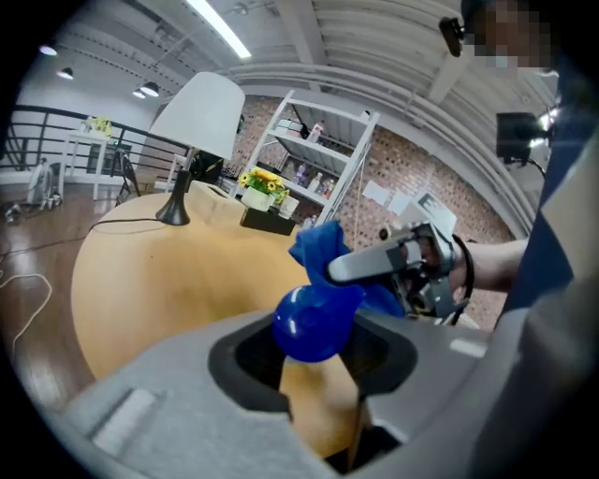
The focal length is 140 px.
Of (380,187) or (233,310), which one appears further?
(380,187)

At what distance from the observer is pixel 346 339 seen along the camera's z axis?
7.3 centimetres

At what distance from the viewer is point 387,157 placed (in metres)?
1.505

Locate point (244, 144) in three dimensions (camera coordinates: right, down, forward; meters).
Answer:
(-1.016, -1.540, 1.986)

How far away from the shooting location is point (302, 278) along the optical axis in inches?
15.27

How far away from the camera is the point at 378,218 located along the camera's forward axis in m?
1.618

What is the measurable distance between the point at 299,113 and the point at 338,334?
1974 mm

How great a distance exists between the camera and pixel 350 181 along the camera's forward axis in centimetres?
161.2

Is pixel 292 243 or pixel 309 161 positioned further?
pixel 309 161

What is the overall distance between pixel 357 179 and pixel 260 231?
152.5 cm

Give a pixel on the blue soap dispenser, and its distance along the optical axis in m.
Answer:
(314, 323), 0.068 m

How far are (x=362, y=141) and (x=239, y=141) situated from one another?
6.782 feet

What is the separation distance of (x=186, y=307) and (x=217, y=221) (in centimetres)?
30.3

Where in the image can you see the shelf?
(318, 160)

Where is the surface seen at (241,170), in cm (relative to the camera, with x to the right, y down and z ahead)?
(-103.1, -107.2, 203.5)

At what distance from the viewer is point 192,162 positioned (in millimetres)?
1147

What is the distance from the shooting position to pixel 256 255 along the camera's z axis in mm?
377

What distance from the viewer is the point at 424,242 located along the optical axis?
0.428 feet
